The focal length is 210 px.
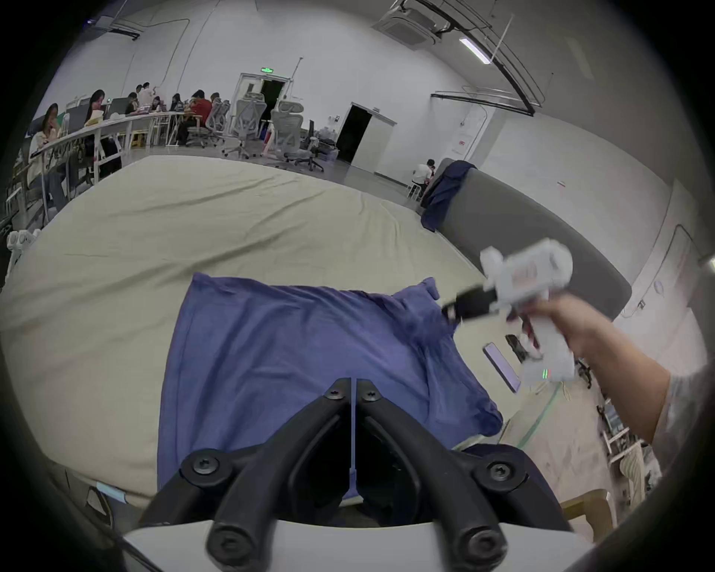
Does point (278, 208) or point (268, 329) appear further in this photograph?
point (278, 208)

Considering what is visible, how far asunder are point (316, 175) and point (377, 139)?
4.269m

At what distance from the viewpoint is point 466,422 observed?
302 mm

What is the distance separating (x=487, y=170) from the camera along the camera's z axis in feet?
20.074

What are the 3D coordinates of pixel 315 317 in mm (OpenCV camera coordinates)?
(-76, 56, 383)

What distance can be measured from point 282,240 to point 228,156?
12.563ft

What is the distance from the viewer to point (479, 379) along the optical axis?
1.383ft

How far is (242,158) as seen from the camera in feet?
9.643

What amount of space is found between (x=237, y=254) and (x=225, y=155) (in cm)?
388.9

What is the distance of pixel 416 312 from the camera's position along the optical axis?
16.34 inches

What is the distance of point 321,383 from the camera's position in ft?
0.927

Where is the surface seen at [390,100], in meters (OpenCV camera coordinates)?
(1.091, -6.183, 5.197)

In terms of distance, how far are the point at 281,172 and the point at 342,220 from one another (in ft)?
2.038

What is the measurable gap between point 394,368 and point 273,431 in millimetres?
221

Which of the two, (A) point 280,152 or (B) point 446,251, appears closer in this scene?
(B) point 446,251

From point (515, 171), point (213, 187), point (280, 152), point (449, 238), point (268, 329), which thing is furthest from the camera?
point (515, 171)

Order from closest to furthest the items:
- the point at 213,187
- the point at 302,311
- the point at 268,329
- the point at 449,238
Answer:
1. the point at 268,329
2. the point at 302,311
3. the point at 213,187
4. the point at 449,238

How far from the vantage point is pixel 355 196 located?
3.877 feet

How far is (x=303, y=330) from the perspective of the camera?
35.0 cm

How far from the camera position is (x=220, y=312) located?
30.1 centimetres

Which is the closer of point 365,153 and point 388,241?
point 388,241

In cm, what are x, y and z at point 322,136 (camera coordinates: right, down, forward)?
(-104.3, -448.2, 521.7)

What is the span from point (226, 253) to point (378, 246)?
0.488m
